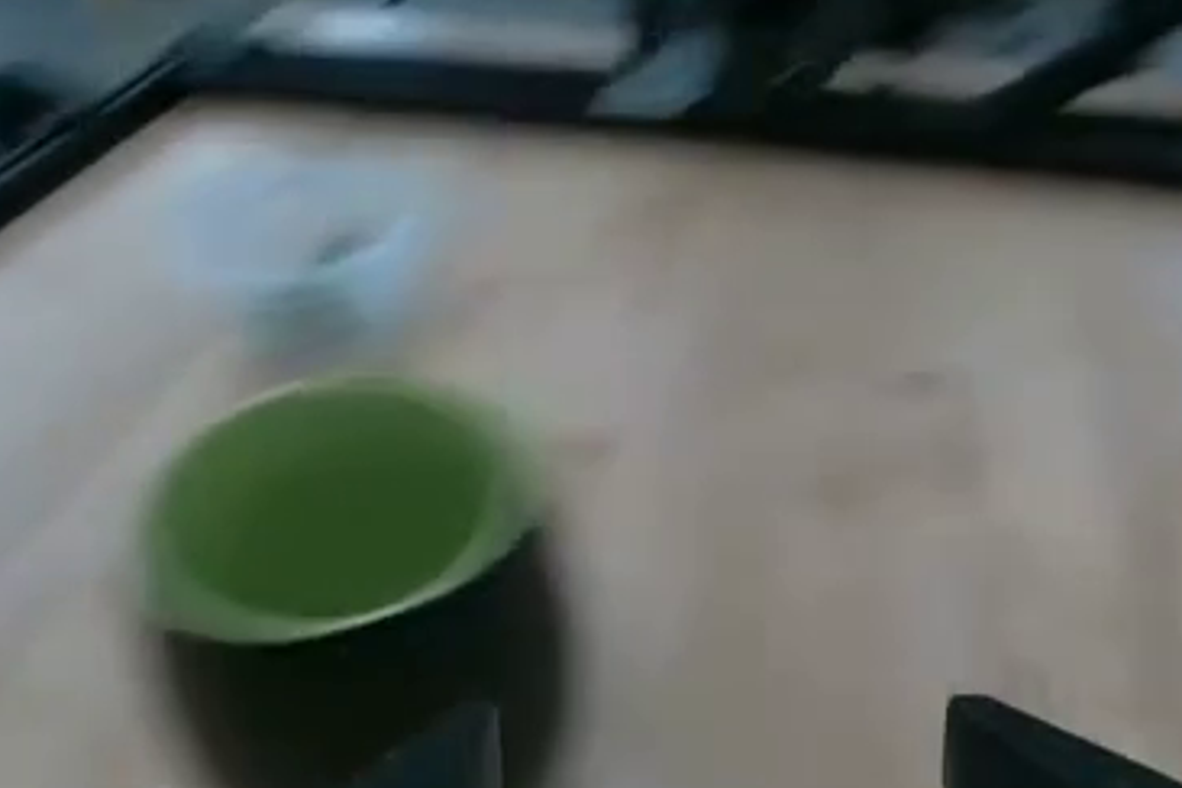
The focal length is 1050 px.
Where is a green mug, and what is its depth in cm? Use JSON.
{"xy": [347, 570], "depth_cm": 27.0}
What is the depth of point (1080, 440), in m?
0.408
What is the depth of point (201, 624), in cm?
20.0
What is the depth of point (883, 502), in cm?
38.1
